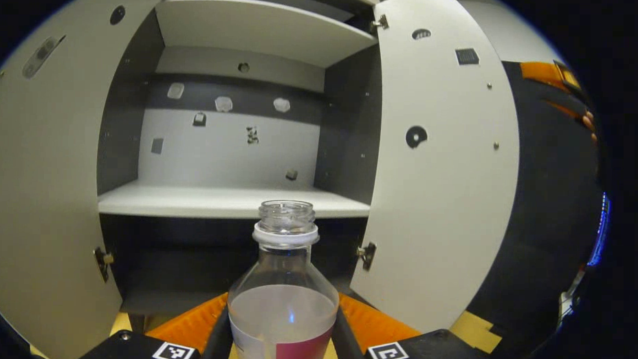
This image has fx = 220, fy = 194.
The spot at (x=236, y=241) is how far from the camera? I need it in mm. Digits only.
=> 472
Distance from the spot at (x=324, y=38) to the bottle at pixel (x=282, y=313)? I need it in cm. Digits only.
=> 58.5
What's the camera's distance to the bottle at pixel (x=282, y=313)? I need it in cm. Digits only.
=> 8.5
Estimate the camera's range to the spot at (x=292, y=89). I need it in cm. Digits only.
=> 57.1
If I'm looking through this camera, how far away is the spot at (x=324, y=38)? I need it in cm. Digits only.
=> 43.6
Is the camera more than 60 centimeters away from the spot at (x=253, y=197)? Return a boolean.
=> False
